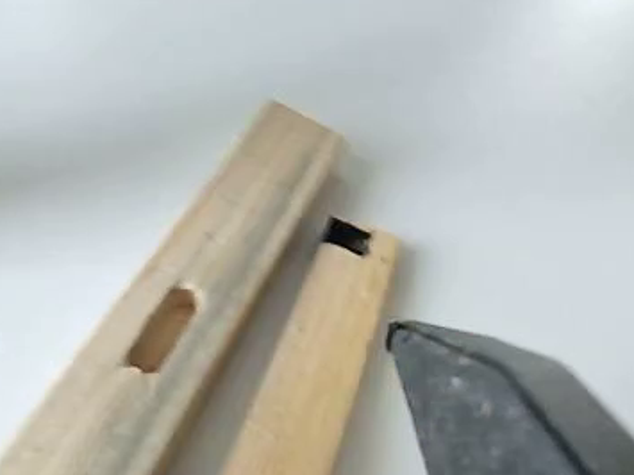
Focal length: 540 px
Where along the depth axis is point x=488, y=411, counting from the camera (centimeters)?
7.1 cm.
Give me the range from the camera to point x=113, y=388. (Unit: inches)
5.1 in.
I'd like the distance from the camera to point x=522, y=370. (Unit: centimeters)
7.4 cm.
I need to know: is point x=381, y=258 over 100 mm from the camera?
Yes.
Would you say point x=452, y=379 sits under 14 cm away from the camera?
Yes.
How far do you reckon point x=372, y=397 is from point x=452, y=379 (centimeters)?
9.0 cm.
